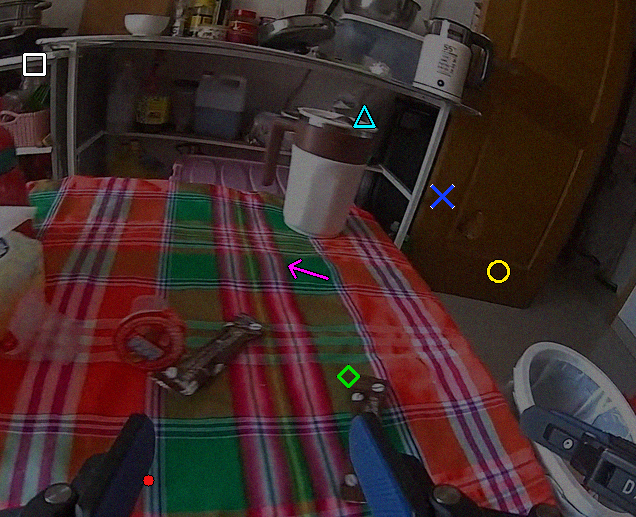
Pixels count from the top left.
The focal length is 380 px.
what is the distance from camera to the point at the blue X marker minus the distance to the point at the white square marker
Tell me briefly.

I'd say 25 in.

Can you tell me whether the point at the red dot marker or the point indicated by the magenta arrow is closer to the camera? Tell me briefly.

The point at the red dot marker.

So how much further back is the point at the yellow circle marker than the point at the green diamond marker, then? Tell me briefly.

Depth difference is 49 in.

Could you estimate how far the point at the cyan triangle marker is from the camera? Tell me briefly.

The depth is 49 in.

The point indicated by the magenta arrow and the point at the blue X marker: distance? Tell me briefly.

Roughly 42 in in a straight line.

